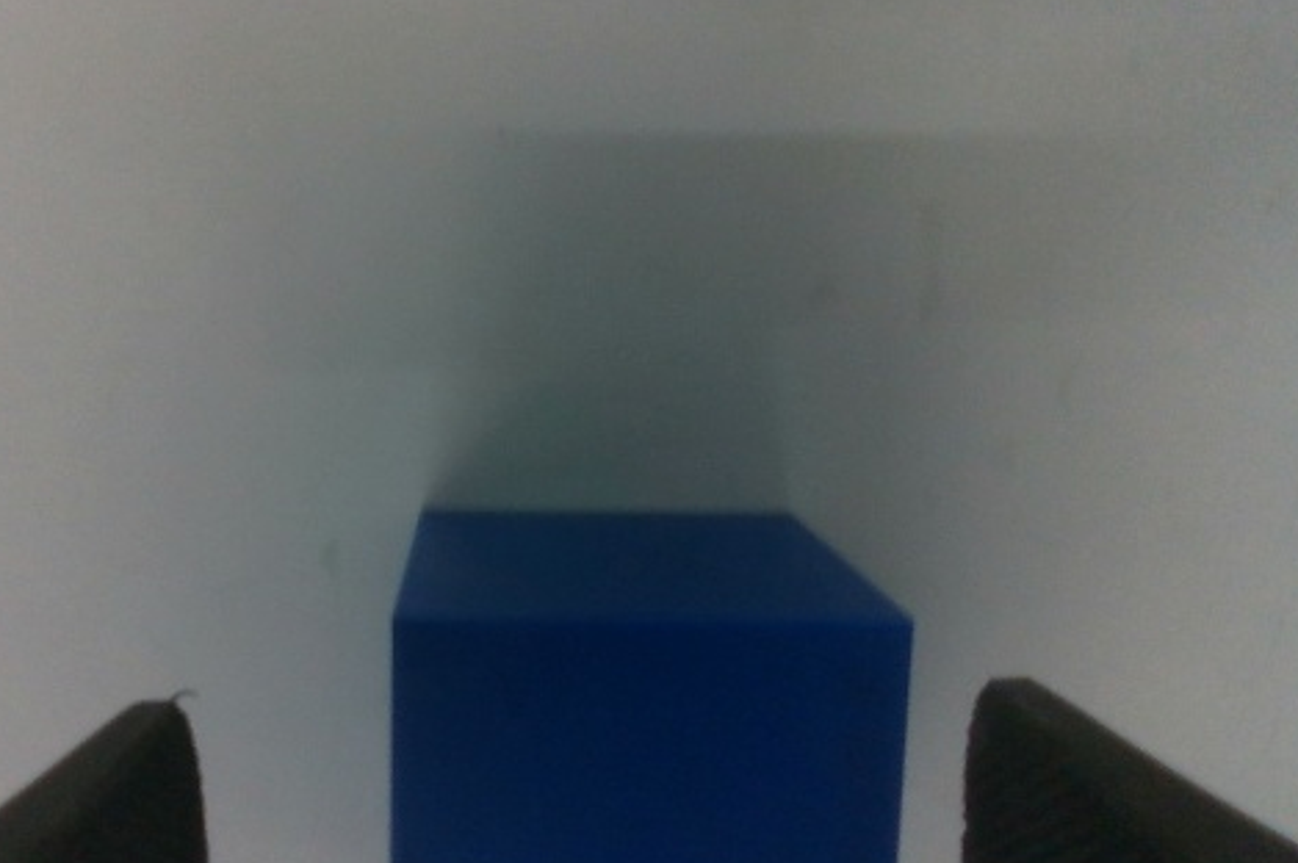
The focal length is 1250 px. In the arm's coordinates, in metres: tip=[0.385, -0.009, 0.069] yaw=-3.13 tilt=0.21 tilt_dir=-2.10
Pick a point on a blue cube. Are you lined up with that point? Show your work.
Blue cube: at (643, 756)
Spot straight below the gripper: (575, 775)
Gap right in the image ≈ 0.007 m
Gap up in the image ≈ 0.002 m
Image right, in the arm's axes = (cos(yaw), sin(yaw)) = (cos(-3.13), sin(-3.13)) = (-1.000, -0.012)
Image up, in the arm's axes = (-sin(yaw), cos(yaw)) = (0.012, -1.000)
Move = gap right × image right + gap up × image up = 0.007 × (-1.000, -0.012) + 0.002 × (0.012, -1.000) = (-0.007, -0.002) m
Target = tip + move = (0.385, -0.009) + (-0.007, -0.002) = (0.378, -0.011) m
Length of the move = √((-0.007)² + (-0.002)²) = 0.007 m
Lined up (within 0.02 m)? 0.007 < 0.02, so yes
